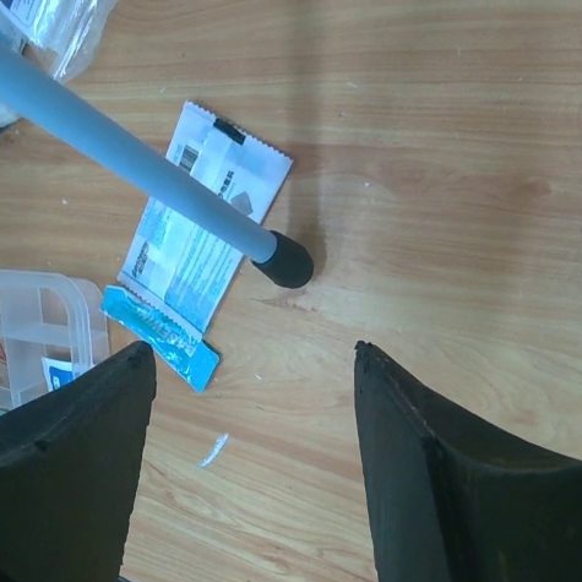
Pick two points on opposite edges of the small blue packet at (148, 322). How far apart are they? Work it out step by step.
Real size ≈ 7.3 cm
Opposite edges: (108, 287), (211, 376)
Apparent size = √((211 - 108)² + (376 - 287)²) = 136 px
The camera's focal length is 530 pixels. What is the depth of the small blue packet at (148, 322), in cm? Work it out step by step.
Distance from the camera = focal length × real size / apparent size = 530 × 7.3 / 136 = 28.4 cm
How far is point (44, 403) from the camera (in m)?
0.10
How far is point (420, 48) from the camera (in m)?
0.20
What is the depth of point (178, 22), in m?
0.24
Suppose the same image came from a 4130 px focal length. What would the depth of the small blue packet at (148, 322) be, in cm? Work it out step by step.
Distance from the camera = focal length × real size / apparent size = 4130 × 7.3 / 136 = 221.7 cm
